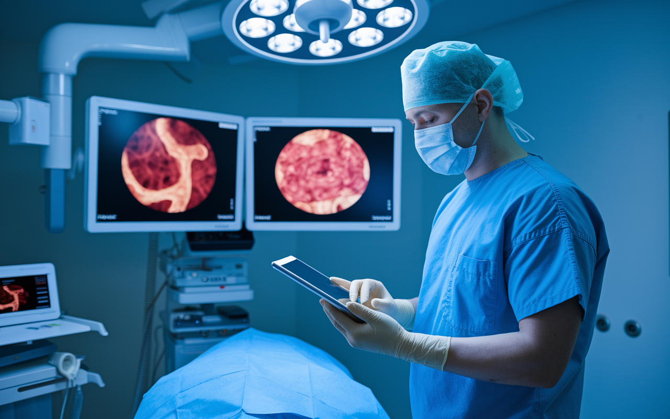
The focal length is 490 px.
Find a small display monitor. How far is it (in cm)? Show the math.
Position in the image: (162, 168)
Edge pixels: (87, 157), (241, 179)
Span in the image = sqrt((241 - 87)^2 + (179 - 157)^2) = 156 px
True span: about 49.6 cm
Depth = focal length * true span / span in the image = 490 * 49.6 / 156 = 155.8 cm
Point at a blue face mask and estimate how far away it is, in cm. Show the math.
Position in the image: (445, 147)
Edge pixels: (414, 134), (473, 159)
Span in the image = sqrt((473 - 414)^2 + (159 - 134)^2) = 64 px
True span: about 13.7 cm
Depth = focal length * true span / span in the image = 490 * 13.7 / 64 = 104.9 cm
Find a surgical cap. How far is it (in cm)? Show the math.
Position in the image: (457, 76)
Edge pixels: (400, 72), (518, 81)
Span in the image = sqrt((518 - 400)^2 + (81 - 72)^2) = 118 px
True span: about 24.6 cm
Depth = focal length * true span / span in the image = 490 * 24.6 / 118 = 102.2 cm
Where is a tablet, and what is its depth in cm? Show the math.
Position in the image: (315, 283)
Edge pixels: (280, 258), (364, 322)
Span in the image = sqrt((364 - 280)^2 + (322 - 258)^2) = 106 px
True span: about 21.6 cm
Depth = focal length * true span / span in the image = 490 * 21.6 / 106 = 99.8 cm
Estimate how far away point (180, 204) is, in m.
1.589
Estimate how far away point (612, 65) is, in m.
1.471
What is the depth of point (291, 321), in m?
2.343
